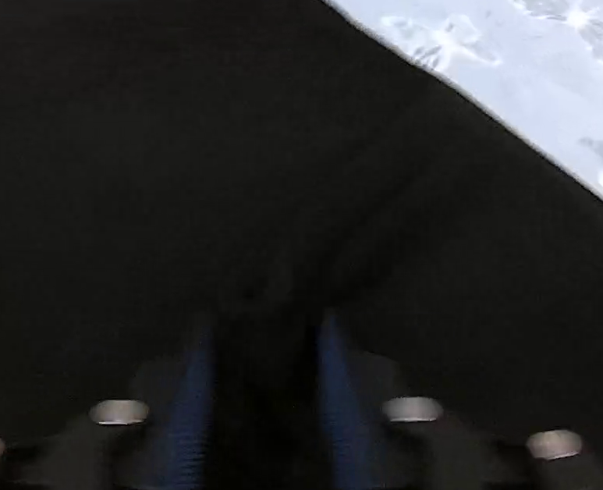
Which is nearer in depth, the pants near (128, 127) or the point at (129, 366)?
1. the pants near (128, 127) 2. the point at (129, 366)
2.
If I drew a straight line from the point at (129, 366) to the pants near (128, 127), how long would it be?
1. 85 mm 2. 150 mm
1.
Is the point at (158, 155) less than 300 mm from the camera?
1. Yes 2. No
1.
